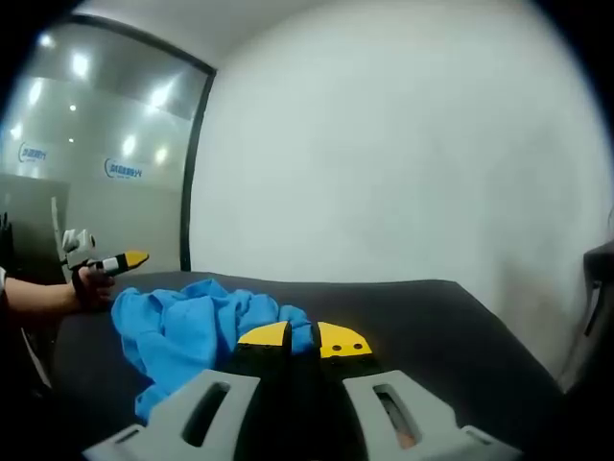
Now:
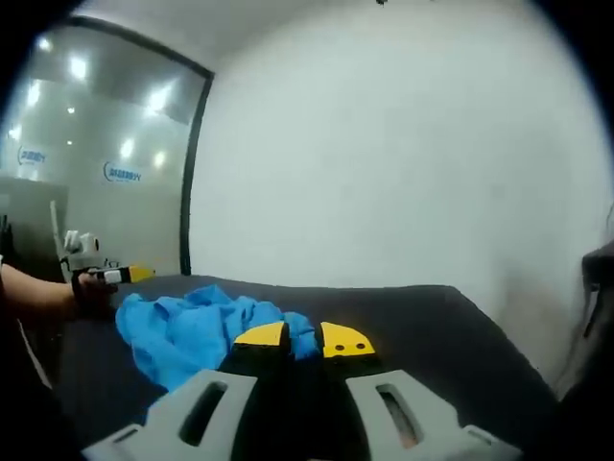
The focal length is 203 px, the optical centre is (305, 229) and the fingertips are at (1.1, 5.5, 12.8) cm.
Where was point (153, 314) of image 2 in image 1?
[147, 306]
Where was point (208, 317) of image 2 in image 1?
[200, 308]
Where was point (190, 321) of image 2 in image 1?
[180, 312]
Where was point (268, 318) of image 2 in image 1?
[264, 311]
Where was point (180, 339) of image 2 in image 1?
[170, 330]
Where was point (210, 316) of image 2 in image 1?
[202, 307]
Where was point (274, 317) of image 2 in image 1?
[271, 310]
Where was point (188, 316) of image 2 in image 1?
[179, 307]
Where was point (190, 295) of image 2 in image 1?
[187, 289]
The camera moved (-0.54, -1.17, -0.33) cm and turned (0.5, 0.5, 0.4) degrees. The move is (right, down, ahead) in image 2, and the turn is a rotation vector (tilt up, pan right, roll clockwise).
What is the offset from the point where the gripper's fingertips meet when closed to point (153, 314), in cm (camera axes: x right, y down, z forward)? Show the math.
Same point in image 1: (147, 306)
Lens distortion: too large to triangulate
Depth by eye ≈ 16.5 cm
Right of the camera ≈ -17.1 cm
Down from the camera ≈ 9.5 cm
From the fingertips = (right, down, depth) − fingertips = (-17.1, 9.5, 16.5) − (1.1, 5.5, 12.8) = (-18.2, 4.0, 3.7) cm
Would the fingertips close on that exact spot? no
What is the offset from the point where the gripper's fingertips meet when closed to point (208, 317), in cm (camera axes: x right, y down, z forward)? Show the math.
Same point in image 1: (200, 308)
Lens distortion: too large to triangulate
Depth by eye ≈ 15.9 cm
Right of the camera ≈ -8.9 cm
Down from the camera ≈ 8.1 cm
From the fingertips = (right, down, depth) − fingertips = (-8.9, 8.1, 15.9) − (1.1, 5.5, 12.8) = (-10.0, 2.6, 3.1) cm
Would the fingertips close on that exact spot? no
